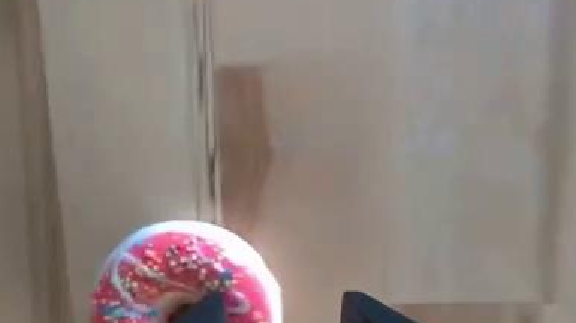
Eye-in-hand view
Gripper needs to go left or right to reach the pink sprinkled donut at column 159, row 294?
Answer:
left
